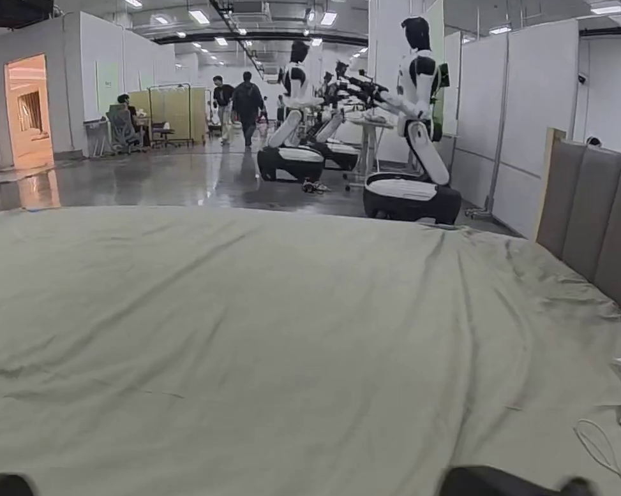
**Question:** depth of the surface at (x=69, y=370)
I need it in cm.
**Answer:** 34.2

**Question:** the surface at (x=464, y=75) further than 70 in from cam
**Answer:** Yes

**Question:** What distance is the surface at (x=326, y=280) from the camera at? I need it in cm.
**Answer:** 64.5

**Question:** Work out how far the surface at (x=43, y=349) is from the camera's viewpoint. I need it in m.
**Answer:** 0.364

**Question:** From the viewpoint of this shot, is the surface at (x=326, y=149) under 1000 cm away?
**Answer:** Yes

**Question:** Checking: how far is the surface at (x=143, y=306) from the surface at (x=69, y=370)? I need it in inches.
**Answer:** 6.6

